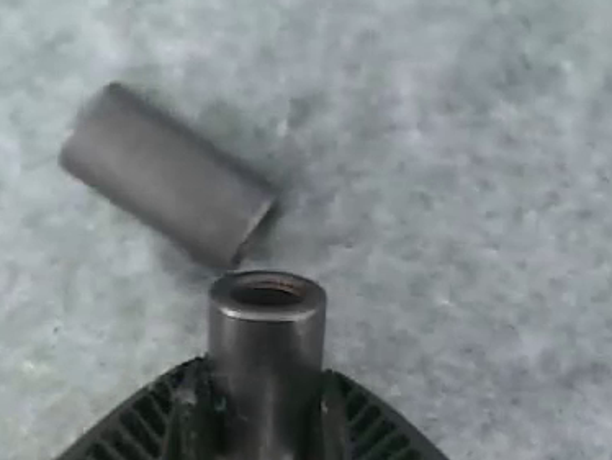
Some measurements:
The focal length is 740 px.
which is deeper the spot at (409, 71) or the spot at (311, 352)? the spot at (409, 71)
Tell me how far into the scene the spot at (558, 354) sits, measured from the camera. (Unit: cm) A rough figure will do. 13 cm
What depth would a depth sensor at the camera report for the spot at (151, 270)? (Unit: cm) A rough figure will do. 14 cm
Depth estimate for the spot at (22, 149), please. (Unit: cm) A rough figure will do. 14 cm
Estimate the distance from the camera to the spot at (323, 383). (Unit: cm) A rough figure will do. 12 cm
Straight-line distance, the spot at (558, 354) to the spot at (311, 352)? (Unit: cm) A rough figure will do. 5 cm
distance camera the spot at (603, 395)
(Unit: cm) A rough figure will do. 13 cm
